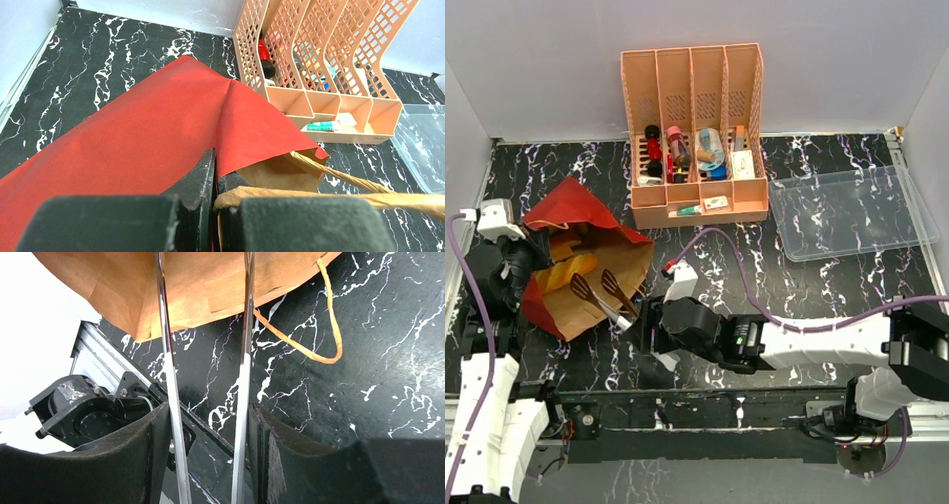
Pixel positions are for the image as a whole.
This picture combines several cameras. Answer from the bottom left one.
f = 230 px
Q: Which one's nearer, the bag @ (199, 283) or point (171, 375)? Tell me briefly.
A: In the depth comparison of the bag @ (199, 283) and point (171, 375), the closer one is point (171, 375).
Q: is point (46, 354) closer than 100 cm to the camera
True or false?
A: true
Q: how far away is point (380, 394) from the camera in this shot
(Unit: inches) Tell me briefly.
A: Seen from the camera, point (380, 394) lies at a depth of 7.9 in.
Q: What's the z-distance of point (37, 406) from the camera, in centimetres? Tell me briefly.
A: Point (37, 406) sits 25.6 cm from the camera.
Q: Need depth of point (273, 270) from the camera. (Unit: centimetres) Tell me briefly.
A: Point (273, 270) sits 21.6 cm from the camera.
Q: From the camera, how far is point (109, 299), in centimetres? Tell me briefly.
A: From the viewpoint of this photo, point (109, 299) is 22.8 cm away.
